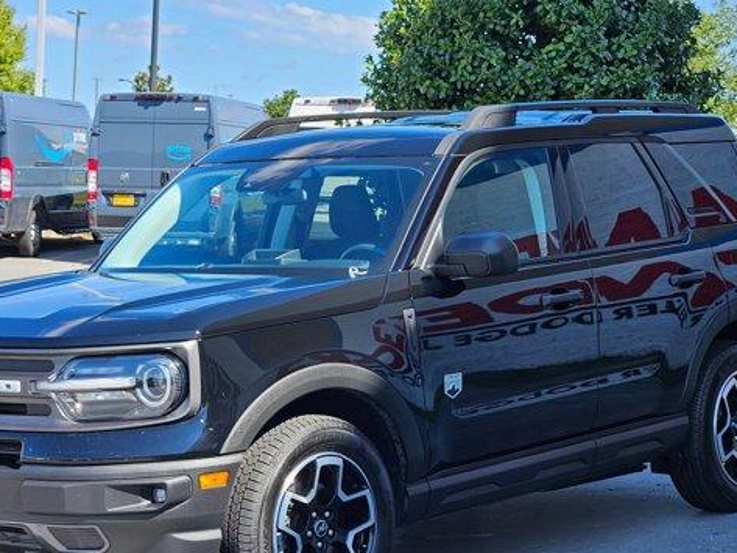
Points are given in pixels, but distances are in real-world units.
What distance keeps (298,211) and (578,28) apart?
8290 millimetres

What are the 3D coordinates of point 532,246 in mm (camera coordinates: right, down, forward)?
(648, -118, 6266)

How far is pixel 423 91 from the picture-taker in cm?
1418

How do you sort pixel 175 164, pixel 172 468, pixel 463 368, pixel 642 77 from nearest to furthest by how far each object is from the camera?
pixel 172 468 < pixel 463 368 < pixel 642 77 < pixel 175 164

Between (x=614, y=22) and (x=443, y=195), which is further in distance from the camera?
(x=614, y=22)

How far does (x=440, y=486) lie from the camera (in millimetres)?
5698

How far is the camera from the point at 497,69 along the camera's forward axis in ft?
45.8

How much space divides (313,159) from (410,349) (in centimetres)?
108

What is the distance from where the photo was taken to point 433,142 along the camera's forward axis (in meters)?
6.13

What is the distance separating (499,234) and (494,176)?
0.52m

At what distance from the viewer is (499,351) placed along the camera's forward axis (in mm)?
5939

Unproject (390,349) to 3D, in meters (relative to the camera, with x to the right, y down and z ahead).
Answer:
(0.08, 0.26, 5.52)

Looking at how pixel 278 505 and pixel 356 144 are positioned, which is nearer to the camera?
pixel 278 505

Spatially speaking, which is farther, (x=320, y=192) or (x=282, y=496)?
(x=320, y=192)

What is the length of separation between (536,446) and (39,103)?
1962cm

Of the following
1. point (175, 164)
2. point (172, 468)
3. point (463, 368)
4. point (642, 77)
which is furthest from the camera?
point (175, 164)

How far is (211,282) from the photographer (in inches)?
220

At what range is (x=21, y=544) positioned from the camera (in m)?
4.91

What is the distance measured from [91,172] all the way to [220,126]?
2.03m

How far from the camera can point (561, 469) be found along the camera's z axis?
6214 millimetres

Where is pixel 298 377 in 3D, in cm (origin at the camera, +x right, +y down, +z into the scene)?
(-23, 33, 517)

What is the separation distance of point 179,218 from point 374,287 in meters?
1.23

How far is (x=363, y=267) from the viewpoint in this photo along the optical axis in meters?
5.71
